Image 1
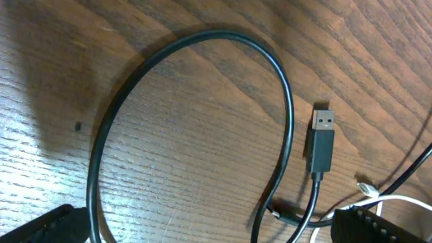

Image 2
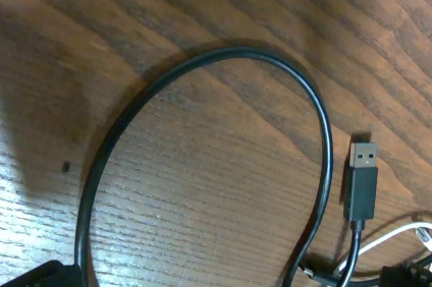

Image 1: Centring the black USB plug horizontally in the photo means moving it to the left.
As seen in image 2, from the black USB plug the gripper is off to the left.
